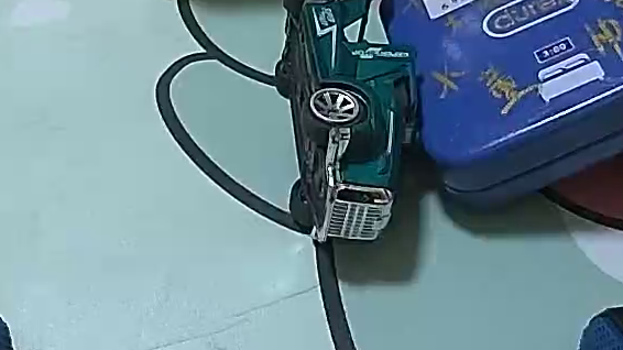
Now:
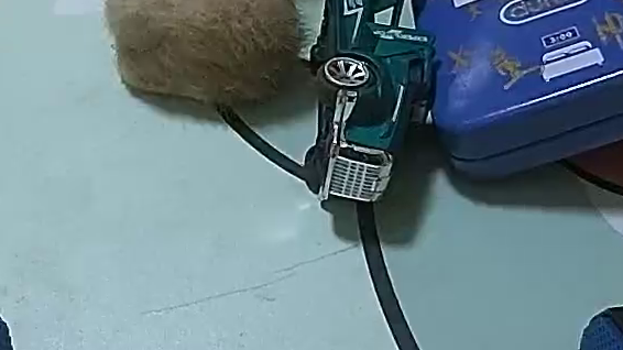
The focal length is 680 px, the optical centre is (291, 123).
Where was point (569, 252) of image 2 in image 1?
[545, 290]
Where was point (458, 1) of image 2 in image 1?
[433, 12]
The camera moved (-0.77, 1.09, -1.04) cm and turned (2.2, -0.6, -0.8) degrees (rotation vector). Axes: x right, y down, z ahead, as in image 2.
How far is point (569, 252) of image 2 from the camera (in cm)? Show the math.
Same point in image 1: (545, 290)
Lens distortion: too large to triangulate
Estimated depth ≈ 13.1 cm
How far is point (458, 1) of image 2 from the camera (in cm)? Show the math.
Same point in image 1: (433, 12)
Lens distortion: small
Without the rotation = (433, 12) rotated by (-2.2, 0.6, 0.8) degrees = (441, 40)
Disparity in y = 40 − 1 = 39 px
Pixels from centre = 40 − 123 = -83 px
Depth = (focal length × move down − pixels from centre × move ahead) ÷ disparity = (680 × 1.09 − (-83) × (-1.04)) ÷ 39 = (741.2 − 86.32) ÷ 39 = 654.88 ÷ 39 = 16.8 cm
